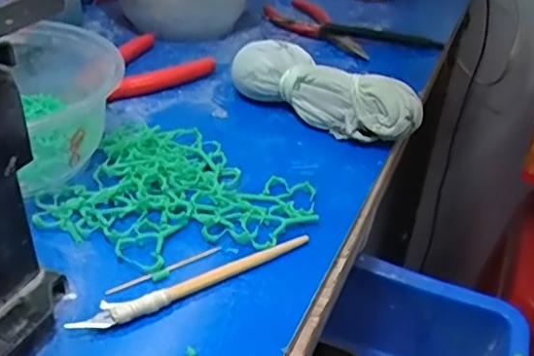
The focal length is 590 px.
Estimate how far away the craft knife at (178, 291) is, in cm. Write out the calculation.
Opposite edges: (64, 325), (290, 250)
Actual span parallel to the image plane ≈ 11.3 cm
Span in pixels = √((290 - 64)² + (325 - 250)²) = 238 px
Depth = focal length × actual span / span in pixels = 590 × 11.3 / 238 = 28.0 cm
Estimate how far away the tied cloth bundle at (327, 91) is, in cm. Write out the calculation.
Opposite edges: (232, 62), (420, 126)
Actual span parallel to the image plane ≈ 13.8 cm
Span in pixels = √((420 - 232)² + (126 - 62)²) = 199 px
Depth = focal length × actual span / span in pixels = 590 × 13.8 / 199 = 40.9 cm
